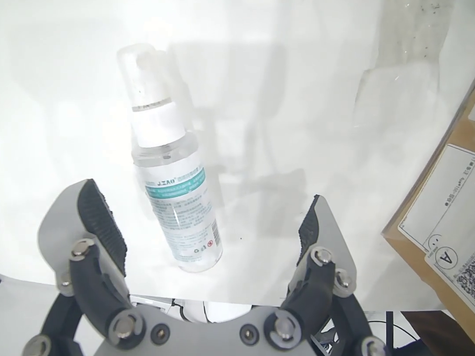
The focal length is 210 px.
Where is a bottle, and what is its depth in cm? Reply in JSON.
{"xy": [167, 160], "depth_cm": 11.3}
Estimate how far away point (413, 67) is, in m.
0.115
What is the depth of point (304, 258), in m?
0.088
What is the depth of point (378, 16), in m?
0.103
